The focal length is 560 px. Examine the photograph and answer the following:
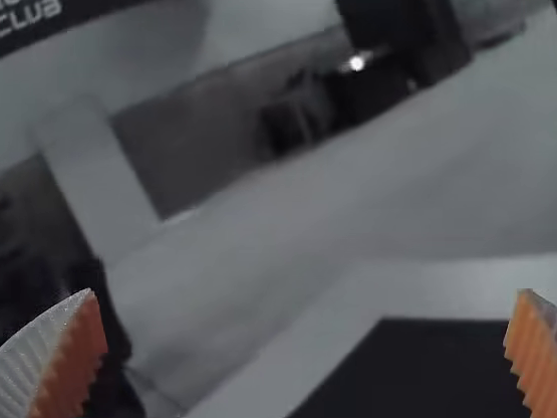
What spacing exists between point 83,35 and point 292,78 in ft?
4.560

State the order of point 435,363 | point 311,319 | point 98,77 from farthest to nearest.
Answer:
point 98,77
point 311,319
point 435,363

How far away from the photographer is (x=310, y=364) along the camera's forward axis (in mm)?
1080

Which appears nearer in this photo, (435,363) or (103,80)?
(435,363)

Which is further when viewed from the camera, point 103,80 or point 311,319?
point 103,80

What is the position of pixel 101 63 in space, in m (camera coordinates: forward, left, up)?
(2.794, 0.974, 0.798)

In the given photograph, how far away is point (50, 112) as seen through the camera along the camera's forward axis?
267.0 centimetres

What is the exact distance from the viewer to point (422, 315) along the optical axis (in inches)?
42.91

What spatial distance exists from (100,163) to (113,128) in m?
0.205

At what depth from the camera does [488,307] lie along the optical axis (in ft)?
3.284

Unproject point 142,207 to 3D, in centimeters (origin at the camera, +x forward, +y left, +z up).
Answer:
(302.1, 76.4, 1.0)

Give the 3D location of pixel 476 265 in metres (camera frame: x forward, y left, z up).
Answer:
(1.197, -0.451, -0.129)

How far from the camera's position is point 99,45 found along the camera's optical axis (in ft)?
9.075

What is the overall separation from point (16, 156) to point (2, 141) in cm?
11.9

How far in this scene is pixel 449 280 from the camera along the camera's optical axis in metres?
1.185

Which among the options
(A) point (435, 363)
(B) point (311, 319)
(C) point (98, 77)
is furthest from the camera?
(C) point (98, 77)

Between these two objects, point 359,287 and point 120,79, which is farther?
point 120,79

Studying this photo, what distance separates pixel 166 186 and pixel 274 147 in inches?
29.67

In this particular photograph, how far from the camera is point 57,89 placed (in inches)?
105.28

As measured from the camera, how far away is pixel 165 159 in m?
3.082

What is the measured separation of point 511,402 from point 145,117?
2648 mm

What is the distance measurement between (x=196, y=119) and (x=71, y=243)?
3.335ft

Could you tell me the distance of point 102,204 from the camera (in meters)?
2.895
